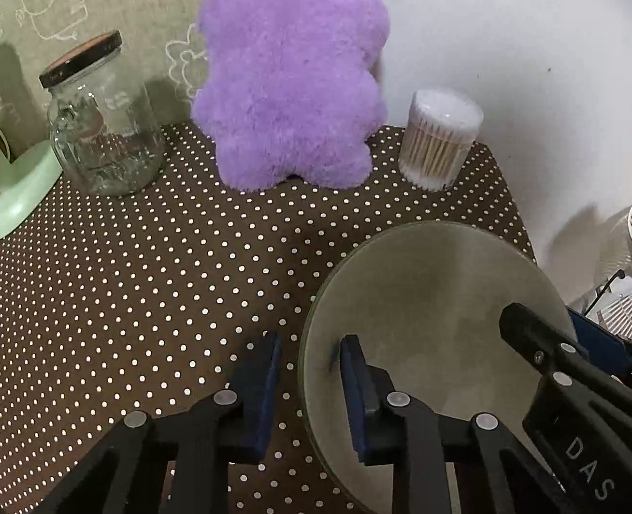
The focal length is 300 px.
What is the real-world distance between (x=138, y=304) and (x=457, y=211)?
252 mm

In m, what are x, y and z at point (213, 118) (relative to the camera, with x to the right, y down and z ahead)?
(-0.071, -0.097, 0.183)

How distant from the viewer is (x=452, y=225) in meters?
0.124

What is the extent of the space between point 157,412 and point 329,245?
155mm

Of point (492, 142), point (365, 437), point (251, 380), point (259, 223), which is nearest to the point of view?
point (365, 437)

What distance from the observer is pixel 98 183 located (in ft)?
0.666

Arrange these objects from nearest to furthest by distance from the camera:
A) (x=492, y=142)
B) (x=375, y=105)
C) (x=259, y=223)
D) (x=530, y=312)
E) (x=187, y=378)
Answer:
1. (x=530, y=312)
2. (x=187, y=378)
3. (x=375, y=105)
4. (x=259, y=223)
5. (x=492, y=142)

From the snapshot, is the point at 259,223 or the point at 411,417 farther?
the point at 259,223

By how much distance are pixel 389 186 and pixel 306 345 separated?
0.575 feet

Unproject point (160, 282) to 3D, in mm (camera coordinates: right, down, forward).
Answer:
(-106, 17, 183)

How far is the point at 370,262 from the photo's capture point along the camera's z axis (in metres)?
0.122

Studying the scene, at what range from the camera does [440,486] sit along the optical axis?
0.045 metres

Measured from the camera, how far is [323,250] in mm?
199

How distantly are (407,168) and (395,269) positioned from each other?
0.135 meters

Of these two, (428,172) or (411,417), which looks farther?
(428,172)

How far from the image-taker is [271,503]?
0.115 m

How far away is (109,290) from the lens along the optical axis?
0.583 ft

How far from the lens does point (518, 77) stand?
8.53 inches

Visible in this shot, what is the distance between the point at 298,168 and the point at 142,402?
18.6 centimetres

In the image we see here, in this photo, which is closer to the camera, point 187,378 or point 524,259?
point 524,259

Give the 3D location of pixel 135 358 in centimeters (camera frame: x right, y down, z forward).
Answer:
(-11.3, 6.3, 15.4)

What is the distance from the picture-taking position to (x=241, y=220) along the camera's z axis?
0.211m

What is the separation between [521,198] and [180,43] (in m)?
0.484
